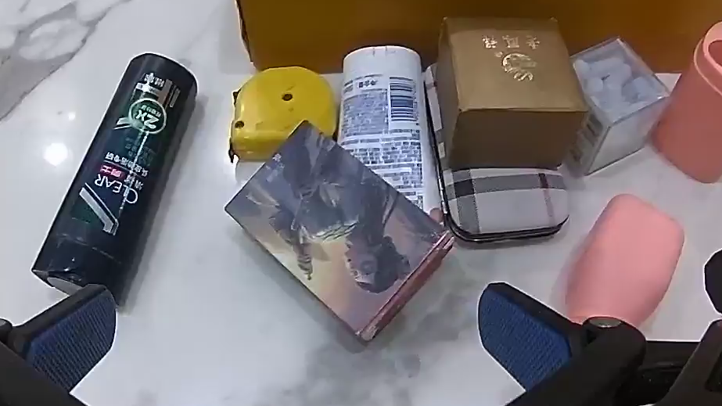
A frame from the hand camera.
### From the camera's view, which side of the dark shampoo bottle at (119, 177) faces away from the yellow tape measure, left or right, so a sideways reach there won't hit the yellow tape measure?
left

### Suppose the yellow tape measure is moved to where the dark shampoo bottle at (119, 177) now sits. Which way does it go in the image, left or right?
left

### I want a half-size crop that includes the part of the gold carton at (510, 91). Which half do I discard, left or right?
left

